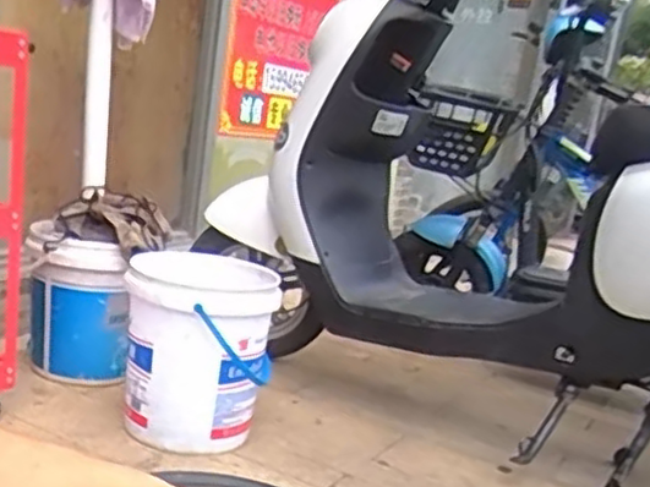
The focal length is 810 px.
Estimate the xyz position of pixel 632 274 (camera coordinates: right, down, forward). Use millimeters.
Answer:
(508, 62, 1469)

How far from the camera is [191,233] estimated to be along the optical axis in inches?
92.62

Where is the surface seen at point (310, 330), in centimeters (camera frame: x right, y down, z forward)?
(-4.3, 22.1, 201.9)

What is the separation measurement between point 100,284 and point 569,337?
2.910 ft

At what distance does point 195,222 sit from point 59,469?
2.066 meters

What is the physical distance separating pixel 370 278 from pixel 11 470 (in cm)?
146.1

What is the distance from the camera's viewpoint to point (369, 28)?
5.362ft

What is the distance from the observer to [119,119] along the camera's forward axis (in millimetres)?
2124

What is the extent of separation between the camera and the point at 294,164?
1676 millimetres

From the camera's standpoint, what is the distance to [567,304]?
1.510 metres

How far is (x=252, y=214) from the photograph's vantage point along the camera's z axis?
1.795 m

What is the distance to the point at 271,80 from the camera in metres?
2.668

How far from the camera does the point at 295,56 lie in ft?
9.009

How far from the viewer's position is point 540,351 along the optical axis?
1.583 metres

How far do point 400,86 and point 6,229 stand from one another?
83.5 centimetres

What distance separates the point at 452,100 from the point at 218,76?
0.683m

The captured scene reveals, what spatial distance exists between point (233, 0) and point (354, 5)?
79.0 centimetres

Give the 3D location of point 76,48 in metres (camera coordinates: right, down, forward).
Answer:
(-0.589, -0.454, 1.908)
